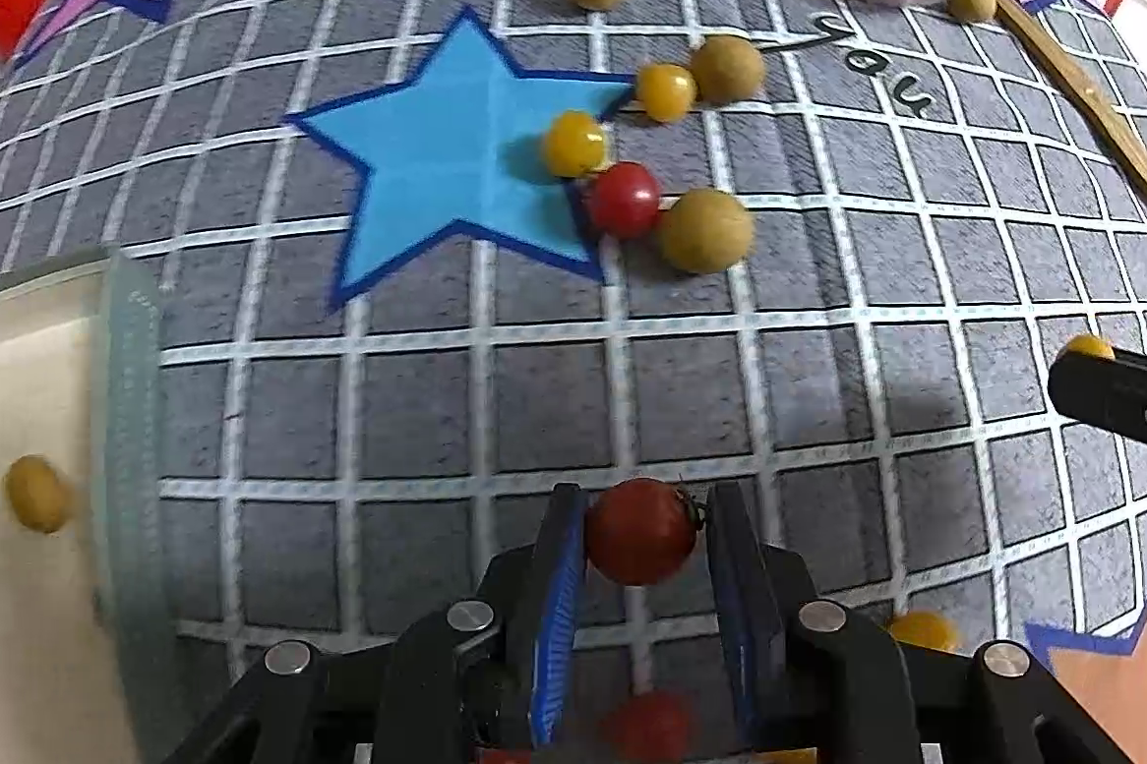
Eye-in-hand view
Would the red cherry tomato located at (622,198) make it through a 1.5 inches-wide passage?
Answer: Yes.
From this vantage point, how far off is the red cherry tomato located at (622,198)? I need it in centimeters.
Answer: Estimated at 17.3 centimeters.
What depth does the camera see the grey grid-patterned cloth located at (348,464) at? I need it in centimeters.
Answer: Looks like 15.3 centimeters.
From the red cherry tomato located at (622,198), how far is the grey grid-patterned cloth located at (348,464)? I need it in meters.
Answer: Somewhere around 0.110 meters.
